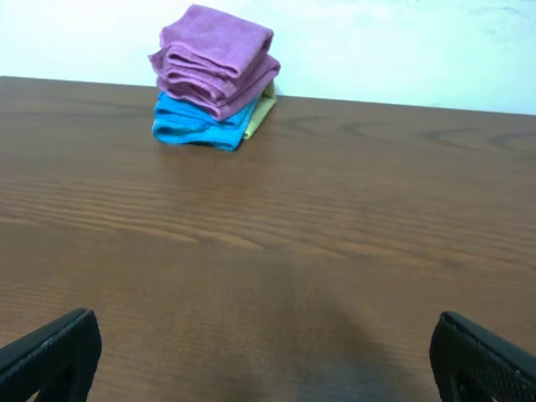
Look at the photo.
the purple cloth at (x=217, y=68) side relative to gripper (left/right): left
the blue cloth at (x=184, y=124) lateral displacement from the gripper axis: left: 97 mm
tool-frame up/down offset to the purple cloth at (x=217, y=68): up: 27 mm
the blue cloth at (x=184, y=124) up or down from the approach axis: down
